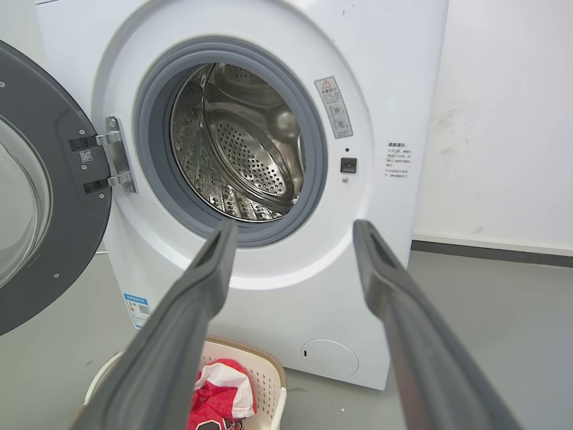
[request] Give me the range from the camera to point (82, 63). In millimetres, please. Answer in a sentence.
[reply] It's 457 mm away.
[request] Is point (533, 304) more in the foreground than point (24, 192)? Reply YES or NO.
[reply] NO.
[request] Is point (268, 142) more remote from the camera than point (68, 272)? Reply YES or NO.
[reply] YES.
[request] Guess how far point (337, 239) is from the lens. In millimetres, please. Tell me briefly.
[reply] 473 mm, roughly.
